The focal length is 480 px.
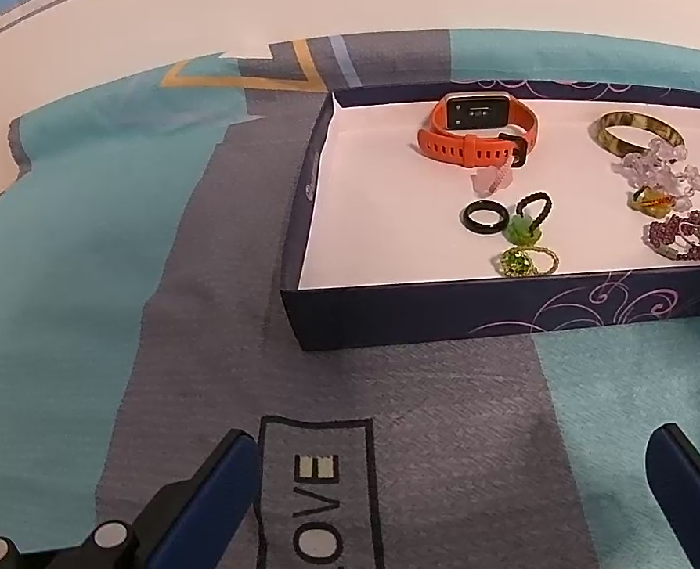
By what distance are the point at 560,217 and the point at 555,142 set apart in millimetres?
79

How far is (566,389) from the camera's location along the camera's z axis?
155mm

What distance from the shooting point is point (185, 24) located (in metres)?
0.352

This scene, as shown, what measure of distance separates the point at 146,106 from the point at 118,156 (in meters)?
0.053

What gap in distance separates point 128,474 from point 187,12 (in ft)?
1.163

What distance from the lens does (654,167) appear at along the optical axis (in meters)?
0.220

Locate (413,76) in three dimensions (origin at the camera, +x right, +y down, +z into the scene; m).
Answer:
(0.044, -0.164, 0.353)

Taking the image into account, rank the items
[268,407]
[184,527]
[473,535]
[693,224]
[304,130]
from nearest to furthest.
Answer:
[184,527] → [473,535] → [268,407] → [693,224] → [304,130]

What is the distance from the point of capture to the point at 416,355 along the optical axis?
0.176 meters

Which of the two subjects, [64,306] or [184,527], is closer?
[184,527]

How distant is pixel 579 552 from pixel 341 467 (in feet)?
0.260

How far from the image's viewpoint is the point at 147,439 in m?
0.164

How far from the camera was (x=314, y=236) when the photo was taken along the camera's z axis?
0.232 m

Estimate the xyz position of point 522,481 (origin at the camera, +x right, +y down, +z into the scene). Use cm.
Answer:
(5.2, 6.2, 13.4)

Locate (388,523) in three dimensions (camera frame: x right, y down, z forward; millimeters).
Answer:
(9, 72, 132)

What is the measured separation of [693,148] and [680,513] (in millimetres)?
286

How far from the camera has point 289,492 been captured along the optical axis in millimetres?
144

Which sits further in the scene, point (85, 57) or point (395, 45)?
point (85, 57)

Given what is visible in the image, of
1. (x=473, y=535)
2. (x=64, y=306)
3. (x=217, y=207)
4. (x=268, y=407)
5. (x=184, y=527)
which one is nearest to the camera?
(x=184, y=527)

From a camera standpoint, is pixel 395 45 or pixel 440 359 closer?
pixel 440 359

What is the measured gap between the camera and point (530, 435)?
14.6cm

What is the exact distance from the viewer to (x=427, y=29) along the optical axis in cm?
33.9

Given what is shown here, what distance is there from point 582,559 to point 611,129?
0.279 metres
